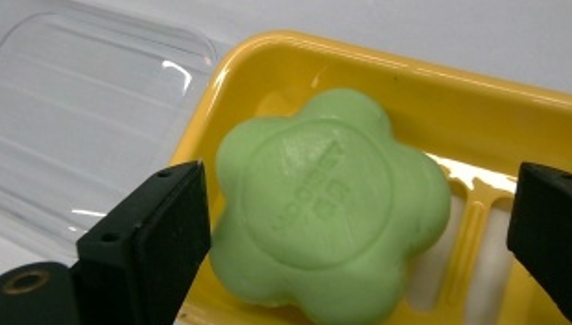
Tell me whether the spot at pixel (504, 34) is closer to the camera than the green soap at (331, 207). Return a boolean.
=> False
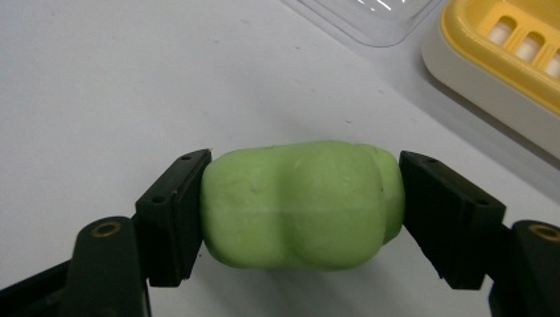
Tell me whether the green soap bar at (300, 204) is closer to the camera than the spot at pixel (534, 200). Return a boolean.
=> True
